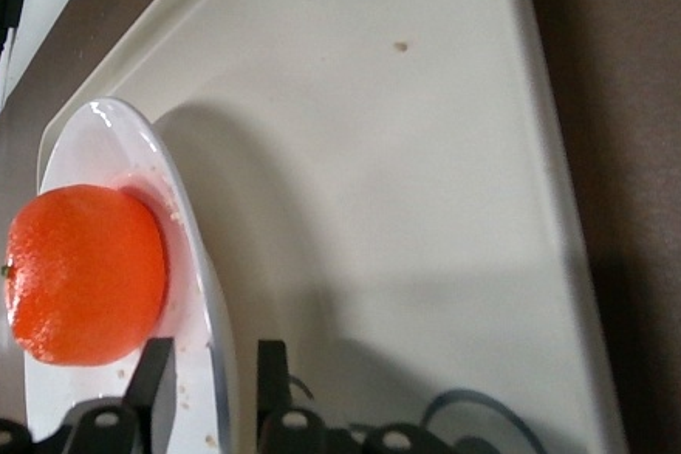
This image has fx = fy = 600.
left or right from the fingertips to the orange	left
the plate near (109, 147) L/R of the fingertips	left
the plate near (109, 147) forward offset from fingertips along the gripper's axis	10 centimetres
Own-frame vertical TCP shift toward the orange	up
